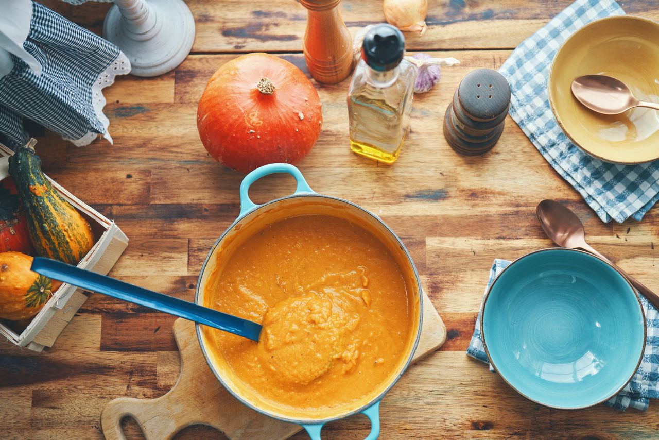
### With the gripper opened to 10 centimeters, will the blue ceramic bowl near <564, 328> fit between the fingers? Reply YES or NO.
NO

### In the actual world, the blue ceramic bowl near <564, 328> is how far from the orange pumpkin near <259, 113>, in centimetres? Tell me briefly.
Straight line: 40.4 centimeters.

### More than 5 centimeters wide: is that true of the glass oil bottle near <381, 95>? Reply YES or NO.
YES

